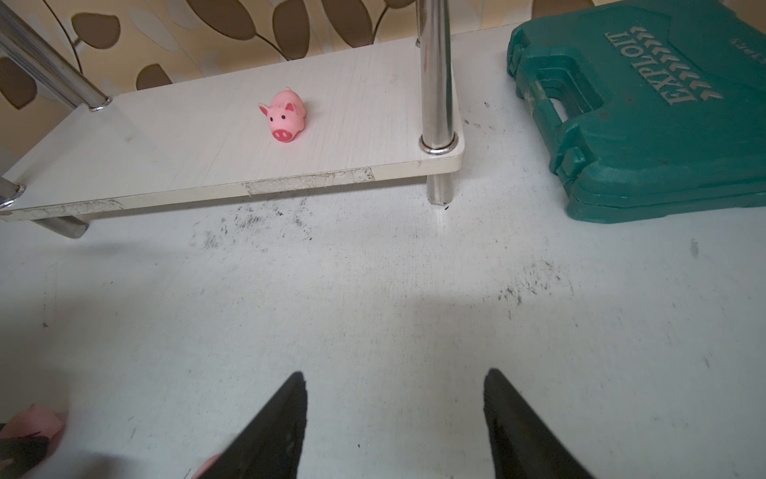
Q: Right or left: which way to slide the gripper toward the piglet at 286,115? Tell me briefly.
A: I'd say left.
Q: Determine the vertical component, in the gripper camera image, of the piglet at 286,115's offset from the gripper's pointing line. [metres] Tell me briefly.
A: Target offset 0.069 m up.
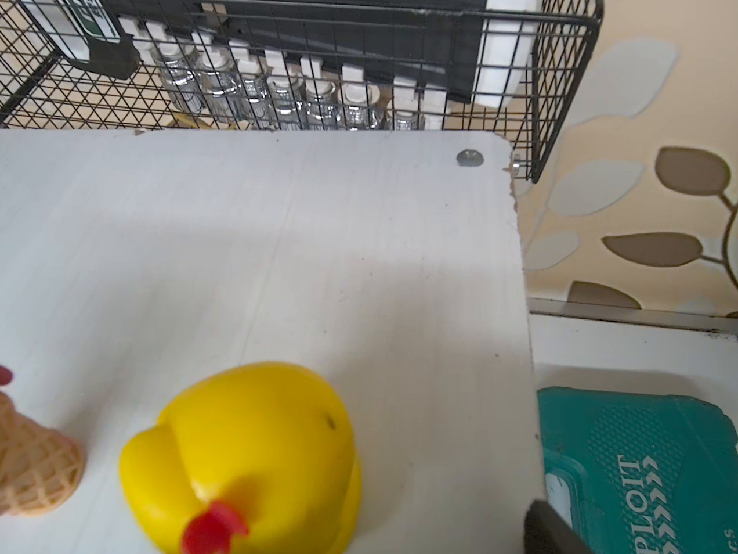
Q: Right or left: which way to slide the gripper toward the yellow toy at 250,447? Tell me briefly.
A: I'd say left.
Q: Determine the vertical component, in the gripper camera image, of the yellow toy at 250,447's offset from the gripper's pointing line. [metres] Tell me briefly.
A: Target offset 0.038 m up.
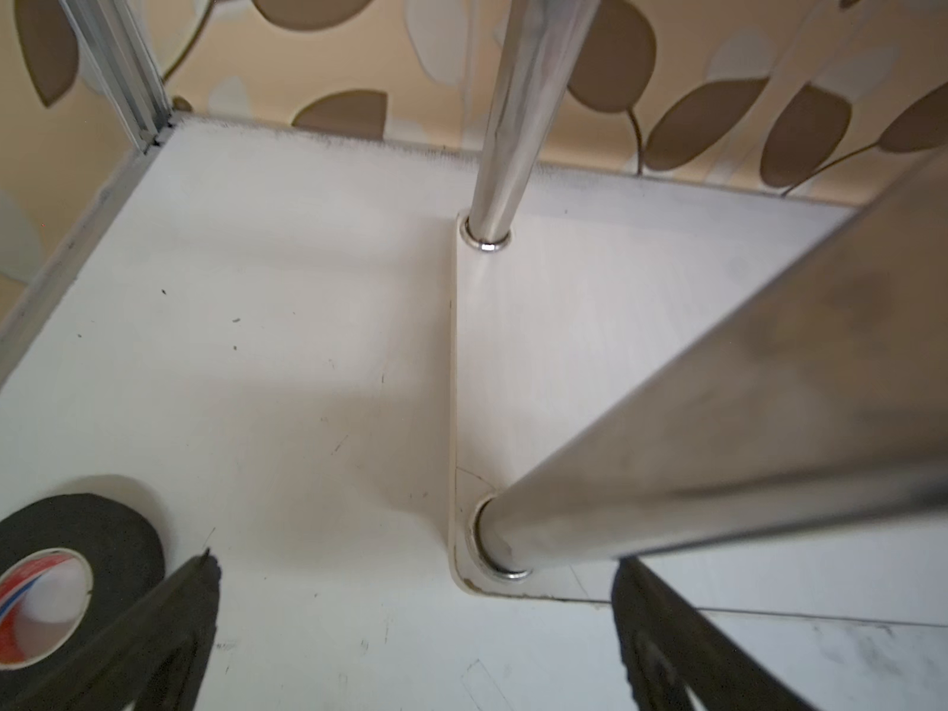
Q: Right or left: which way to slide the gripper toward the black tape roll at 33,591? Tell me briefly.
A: I'd say left.
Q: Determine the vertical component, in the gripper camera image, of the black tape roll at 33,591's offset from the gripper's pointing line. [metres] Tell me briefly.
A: Target offset 0.090 m down.
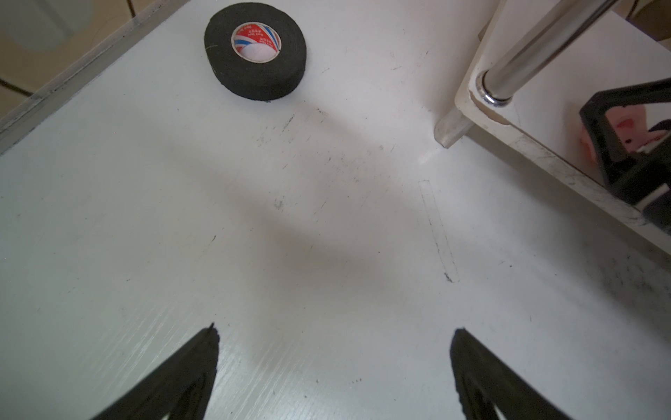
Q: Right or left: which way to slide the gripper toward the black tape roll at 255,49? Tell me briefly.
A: I'd say left.
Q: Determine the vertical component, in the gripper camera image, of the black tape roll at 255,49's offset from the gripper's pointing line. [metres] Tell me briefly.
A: Target offset 0.115 m up.
